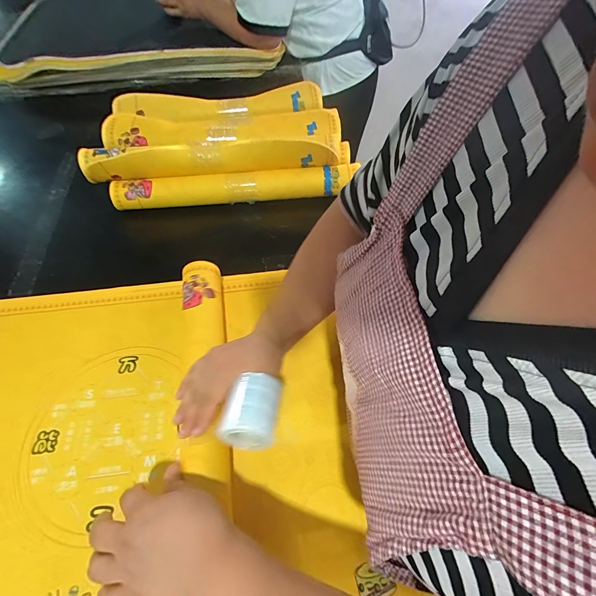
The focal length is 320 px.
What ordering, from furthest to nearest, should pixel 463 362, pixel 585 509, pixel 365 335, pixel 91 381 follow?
pixel 91 381 → pixel 365 335 → pixel 463 362 → pixel 585 509

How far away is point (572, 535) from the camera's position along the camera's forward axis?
0.124 metres

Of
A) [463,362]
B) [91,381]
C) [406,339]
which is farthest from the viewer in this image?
[91,381]

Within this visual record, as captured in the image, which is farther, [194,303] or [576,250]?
[194,303]

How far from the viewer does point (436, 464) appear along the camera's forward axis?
0.186 meters

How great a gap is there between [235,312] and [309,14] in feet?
2.833

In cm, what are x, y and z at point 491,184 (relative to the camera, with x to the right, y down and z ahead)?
(11.3, -6.7, 18.5)

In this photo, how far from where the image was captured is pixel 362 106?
3.704ft

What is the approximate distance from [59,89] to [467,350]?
1389mm

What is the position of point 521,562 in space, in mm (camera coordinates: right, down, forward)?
(94, 112, 134)

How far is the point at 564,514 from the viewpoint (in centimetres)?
12.9

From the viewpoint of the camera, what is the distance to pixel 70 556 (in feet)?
1.190

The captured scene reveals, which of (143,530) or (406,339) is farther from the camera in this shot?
(143,530)

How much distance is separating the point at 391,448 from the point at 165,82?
1216mm

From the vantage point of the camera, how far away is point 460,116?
0.665 ft

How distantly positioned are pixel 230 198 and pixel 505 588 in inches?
26.11

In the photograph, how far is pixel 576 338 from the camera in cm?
13.9

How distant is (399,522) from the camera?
0.660ft

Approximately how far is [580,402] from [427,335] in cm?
8.3

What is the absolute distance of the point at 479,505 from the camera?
0.517 ft

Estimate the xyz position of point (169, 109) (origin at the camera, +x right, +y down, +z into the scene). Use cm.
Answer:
(-33.0, -48.6, 81.5)

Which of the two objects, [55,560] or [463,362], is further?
[55,560]

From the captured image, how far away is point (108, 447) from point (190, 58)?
1057 mm
